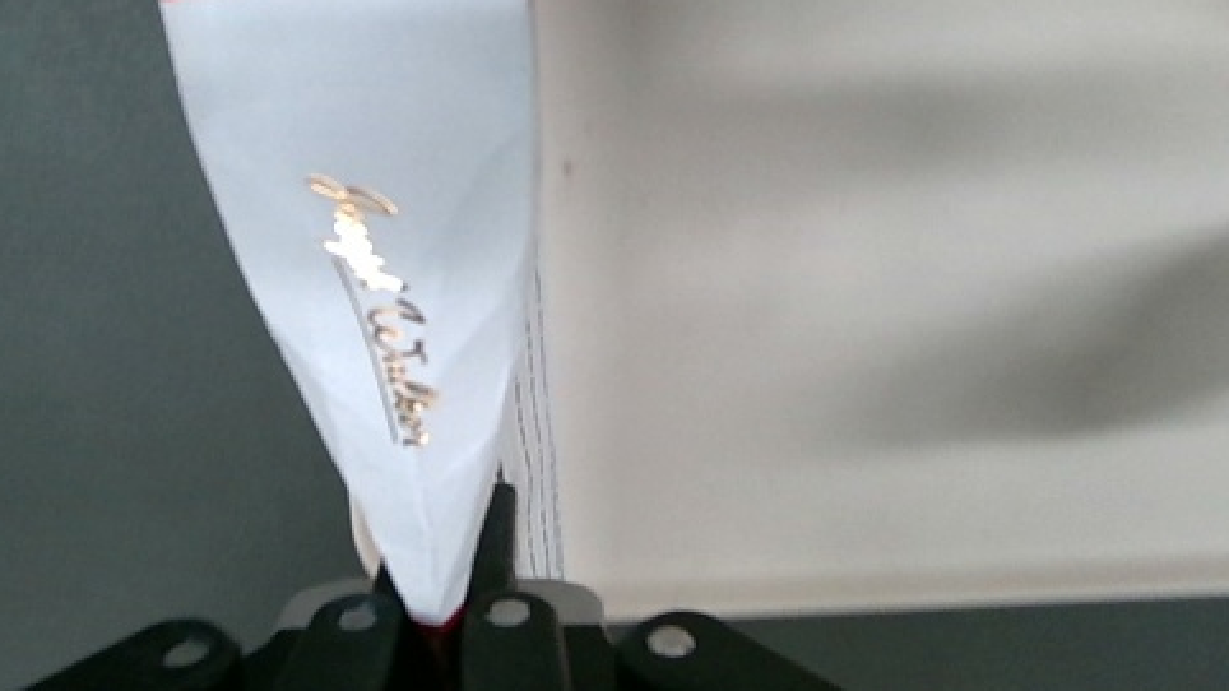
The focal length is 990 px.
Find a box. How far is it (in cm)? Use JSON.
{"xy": [350, 169], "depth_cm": 11.9}
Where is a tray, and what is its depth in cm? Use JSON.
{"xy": [924, 93], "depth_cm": 27.6}
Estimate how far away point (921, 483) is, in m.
0.297
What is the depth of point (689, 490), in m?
0.298
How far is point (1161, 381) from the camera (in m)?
0.291
